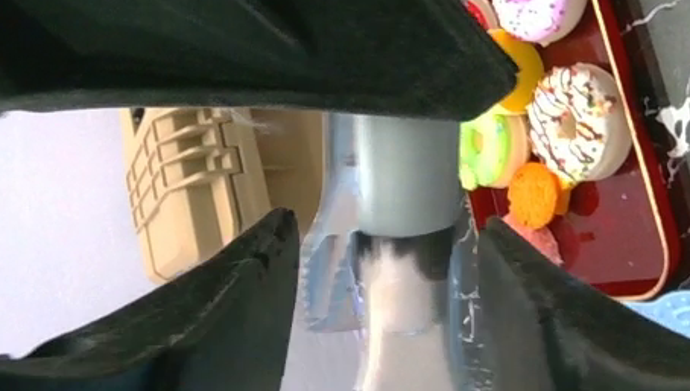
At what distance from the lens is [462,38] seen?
10.7 cm

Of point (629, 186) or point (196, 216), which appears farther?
point (196, 216)

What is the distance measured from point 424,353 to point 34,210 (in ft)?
2.073

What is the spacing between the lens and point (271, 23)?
10.3 cm

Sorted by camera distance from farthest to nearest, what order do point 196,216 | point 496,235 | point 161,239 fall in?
point 161,239 > point 196,216 > point 496,235

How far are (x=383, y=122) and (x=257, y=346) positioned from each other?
0.151 ft

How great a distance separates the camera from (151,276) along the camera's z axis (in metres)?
0.640

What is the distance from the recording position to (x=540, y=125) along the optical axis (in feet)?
1.290

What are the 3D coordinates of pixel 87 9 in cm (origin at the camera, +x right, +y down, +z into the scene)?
(-4.0, -2.9, 10.3)

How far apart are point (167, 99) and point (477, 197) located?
0.411m

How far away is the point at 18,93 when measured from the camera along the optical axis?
0.102m

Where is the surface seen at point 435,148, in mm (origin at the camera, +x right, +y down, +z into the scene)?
(18, -9, 126)

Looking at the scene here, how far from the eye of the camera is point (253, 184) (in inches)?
19.19

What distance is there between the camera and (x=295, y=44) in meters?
0.107

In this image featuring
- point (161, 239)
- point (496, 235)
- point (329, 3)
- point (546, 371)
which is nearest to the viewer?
point (546, 371)

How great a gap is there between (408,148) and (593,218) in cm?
31.7

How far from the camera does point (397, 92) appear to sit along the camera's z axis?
0.366 ft

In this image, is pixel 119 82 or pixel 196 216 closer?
pixel 119 82

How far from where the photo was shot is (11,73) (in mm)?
102

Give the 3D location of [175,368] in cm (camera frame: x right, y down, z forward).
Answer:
(-1.8, 1.8, 7.2)

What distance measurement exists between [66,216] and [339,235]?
2.024 feet

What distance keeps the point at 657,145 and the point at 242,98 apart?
31.4 cm

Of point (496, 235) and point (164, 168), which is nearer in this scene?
point (496, 235)
